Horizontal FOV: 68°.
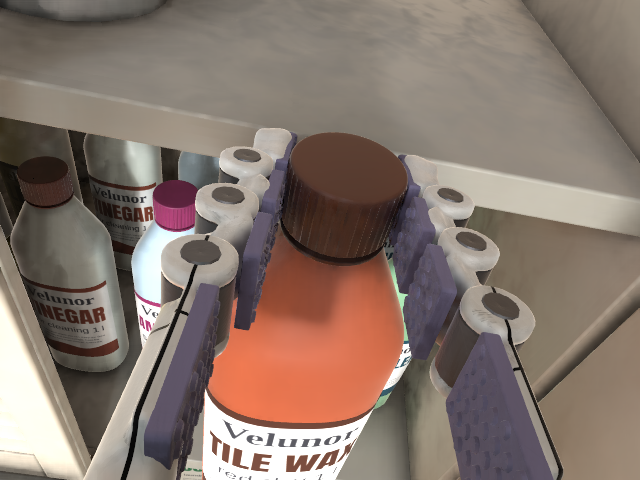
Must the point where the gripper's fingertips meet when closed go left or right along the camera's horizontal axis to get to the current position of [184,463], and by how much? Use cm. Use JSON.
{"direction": "left", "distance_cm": 2.8}

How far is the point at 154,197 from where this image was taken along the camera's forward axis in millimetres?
371

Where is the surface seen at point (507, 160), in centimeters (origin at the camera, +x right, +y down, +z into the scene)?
(9.1, -3.8, 23.1)

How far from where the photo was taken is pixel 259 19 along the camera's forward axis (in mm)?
299

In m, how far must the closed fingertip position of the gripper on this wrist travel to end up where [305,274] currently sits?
0.03

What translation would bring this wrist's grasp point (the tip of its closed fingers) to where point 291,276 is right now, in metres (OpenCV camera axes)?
(-0.016, 0.025, 0.006)

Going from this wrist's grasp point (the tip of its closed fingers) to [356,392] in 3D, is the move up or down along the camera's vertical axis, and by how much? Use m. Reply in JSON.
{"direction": "down", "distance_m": 0.072}

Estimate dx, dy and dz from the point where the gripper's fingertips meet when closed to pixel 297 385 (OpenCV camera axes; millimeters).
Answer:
(-15, 66, 26)

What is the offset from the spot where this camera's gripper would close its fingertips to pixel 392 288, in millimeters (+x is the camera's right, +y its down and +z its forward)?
(20, 30, 24)

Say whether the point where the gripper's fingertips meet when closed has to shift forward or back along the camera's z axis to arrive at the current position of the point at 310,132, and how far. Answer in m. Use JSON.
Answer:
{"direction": "forward", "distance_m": 0.068}

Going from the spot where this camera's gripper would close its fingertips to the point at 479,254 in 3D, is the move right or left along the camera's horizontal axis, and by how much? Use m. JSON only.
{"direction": "right", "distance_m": 0.031}

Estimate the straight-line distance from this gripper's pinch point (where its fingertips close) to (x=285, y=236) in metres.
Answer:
0.02

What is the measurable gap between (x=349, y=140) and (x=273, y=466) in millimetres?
161

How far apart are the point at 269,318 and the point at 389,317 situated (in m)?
0.04

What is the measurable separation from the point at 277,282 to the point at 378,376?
59 millimetres

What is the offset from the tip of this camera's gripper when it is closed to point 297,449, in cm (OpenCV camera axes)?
(-1.7, 10.7, 6.5)

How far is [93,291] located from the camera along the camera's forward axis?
0.44m

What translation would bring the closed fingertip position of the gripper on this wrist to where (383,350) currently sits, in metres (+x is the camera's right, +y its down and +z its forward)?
(0.017, 0.053, 0.027)

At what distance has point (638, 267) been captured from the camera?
0.24 meters

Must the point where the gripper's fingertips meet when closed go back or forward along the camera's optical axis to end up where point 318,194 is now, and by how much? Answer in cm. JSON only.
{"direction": "back", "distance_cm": 1.9}
